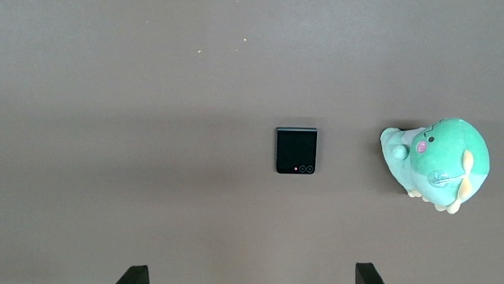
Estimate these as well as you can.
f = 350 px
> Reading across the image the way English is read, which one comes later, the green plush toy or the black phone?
the green plush toy
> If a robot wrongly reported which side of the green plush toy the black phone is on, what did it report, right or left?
right
